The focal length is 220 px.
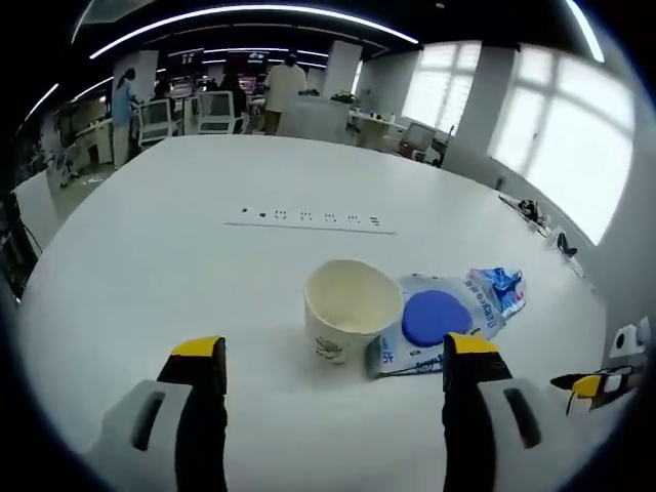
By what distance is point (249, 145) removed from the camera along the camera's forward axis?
24.68 inches

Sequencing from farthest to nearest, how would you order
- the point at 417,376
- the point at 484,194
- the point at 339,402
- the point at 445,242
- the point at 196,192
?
the point at 484,194, the point at 445,242, the point at 196,192, the point at 417,376, the point at 339,402

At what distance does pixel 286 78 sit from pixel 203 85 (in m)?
1.39

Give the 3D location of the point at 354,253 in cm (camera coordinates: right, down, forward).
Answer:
(2.7, 1.4, 30.9)

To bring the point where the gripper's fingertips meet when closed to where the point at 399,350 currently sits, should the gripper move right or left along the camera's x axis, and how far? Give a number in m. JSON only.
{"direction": "right", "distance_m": 0.068}

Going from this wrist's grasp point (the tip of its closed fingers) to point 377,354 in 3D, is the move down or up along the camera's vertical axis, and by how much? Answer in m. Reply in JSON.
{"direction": "down", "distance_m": 0.052}

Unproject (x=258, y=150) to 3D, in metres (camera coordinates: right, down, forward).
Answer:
(-0.235, -0.289, 0.595)

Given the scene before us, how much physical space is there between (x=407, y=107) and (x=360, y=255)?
4.46 meters

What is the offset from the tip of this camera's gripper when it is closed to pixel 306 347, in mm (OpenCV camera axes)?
(-24, 48, 62)

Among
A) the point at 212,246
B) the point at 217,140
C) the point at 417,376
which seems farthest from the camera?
the point at 217,140

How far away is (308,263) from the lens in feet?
0.90

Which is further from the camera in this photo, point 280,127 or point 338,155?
point 280,127

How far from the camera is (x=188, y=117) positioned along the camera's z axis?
7.437ft

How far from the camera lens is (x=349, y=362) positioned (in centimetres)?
18.3

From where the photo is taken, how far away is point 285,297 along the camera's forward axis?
22.6 cm

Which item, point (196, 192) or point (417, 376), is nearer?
point (417, 376)

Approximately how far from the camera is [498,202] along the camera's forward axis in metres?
0.86

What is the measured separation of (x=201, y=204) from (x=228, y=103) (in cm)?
217.2

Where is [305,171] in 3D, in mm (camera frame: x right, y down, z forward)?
(-72, -177, 510)

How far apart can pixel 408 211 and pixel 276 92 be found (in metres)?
2.36

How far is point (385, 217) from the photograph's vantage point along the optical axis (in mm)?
412

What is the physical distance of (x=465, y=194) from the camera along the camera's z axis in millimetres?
742

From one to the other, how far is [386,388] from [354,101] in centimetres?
374.4

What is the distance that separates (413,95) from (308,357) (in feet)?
14.99

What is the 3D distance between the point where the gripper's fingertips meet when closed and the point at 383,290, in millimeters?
59

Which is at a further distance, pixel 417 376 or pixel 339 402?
pixel 417 376

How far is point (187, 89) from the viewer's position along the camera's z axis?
75.25 inches
